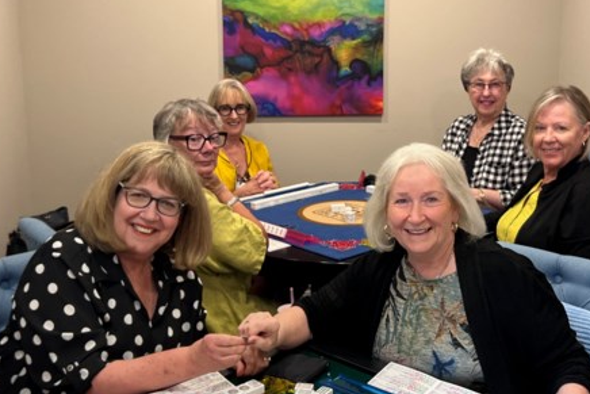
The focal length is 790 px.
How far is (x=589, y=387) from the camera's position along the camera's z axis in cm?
192

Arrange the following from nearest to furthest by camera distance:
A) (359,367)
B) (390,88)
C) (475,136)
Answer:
1. (359,367)
2. (475,136)
3. (390,88)

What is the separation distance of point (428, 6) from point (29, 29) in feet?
8.27

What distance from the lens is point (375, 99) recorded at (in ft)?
16.9

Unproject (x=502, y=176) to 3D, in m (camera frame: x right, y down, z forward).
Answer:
(1.09, -0.11, 4.09)

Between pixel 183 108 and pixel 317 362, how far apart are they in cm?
148

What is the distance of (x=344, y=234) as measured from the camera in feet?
11.0

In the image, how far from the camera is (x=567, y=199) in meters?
3.29

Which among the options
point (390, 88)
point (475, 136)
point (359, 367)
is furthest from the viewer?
point (390, 88)

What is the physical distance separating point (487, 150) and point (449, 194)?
7.04ft

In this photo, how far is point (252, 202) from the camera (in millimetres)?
3931

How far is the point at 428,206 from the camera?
2.11 meters

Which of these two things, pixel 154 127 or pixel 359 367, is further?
pixel 154 127

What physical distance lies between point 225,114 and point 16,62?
5.05ft

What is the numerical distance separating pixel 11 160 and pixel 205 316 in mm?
2909

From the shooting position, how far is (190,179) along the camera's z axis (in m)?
2.11

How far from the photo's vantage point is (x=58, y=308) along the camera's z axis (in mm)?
1955

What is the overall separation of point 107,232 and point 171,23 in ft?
10.5

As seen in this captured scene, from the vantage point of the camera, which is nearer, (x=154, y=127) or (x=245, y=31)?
(x=154, y=127)

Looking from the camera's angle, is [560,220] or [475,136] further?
[475,136]

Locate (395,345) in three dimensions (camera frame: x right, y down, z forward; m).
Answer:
(0.28, 0.41, 2.18)

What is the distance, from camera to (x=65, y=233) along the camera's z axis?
208 centimetres

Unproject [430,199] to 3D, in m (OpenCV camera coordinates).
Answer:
(0.37, 0.01, 2.12)
